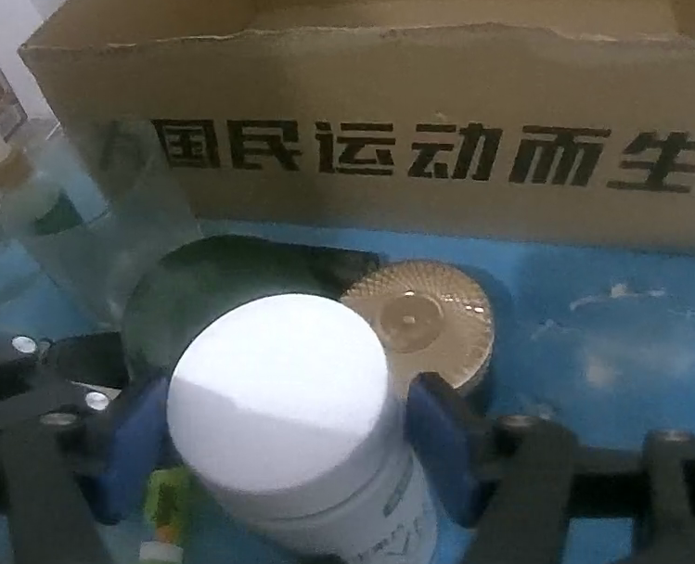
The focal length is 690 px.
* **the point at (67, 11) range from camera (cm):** 31
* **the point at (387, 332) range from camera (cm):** 24
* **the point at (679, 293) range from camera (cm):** 27
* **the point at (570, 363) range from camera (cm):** 26
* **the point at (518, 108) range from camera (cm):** 24
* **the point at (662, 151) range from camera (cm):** 24
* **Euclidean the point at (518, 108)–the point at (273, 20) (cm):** 29
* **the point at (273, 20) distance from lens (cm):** 48
